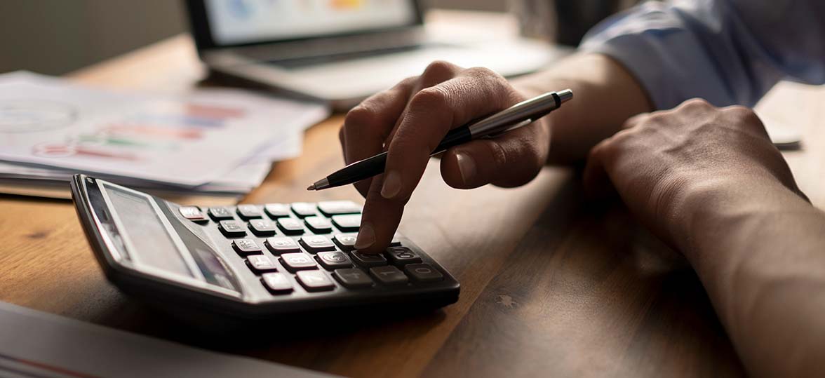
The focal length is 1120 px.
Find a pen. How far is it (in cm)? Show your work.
Position in the image: (455, 136)
Opposite edges: (307, 188), (572, 94)
Span in pixels = sqrt((572 - 307)^2 + (188 - 94)^2) = 281 px
True span ≈ 14.4 cm
Depth = focal length * true span / span in pixels = 1120 * 14.4 / 281 = 57.4 cm
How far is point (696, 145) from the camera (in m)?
0.60
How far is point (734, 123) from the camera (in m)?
0.61
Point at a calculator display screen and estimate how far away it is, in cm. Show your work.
Position in the image: (146, 233)
Opposite edges: (111, 186), (193, 278)
Span in pixels = sqrt((193 - 111)^2 + (278 - 186)^2) = 123 px
True span ≈ 5.3 cm
Depth = focal length * true span / span in pixels = 1120 * 5.3 / 123 = 48.3 cm
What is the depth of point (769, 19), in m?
0.78
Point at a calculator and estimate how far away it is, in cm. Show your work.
Position in the image: (252, 257)
Opposite edges: (84, 230), (457, 286)
Span in pixels = sqrt((457 - 84)^2 + (286 - 230)^2) = 377 px
True span ≈ 16.6 cm
Depth = focal length * true span / span in pixels = 1120 * 16.6 / 377 = 49.3 cm
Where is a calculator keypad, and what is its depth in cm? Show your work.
Position in the image: (313, 247)
Opposite edges: (179, 210), (444, 278)
Span in pixels = sqrt((444 - 179)^2 + (278 - 210)^2) = 274 px
True span ≈ 12.7 cm
Depth = focal length * true span / span in pixels = 1120 * 12.7 / 274 = 51.9 cm
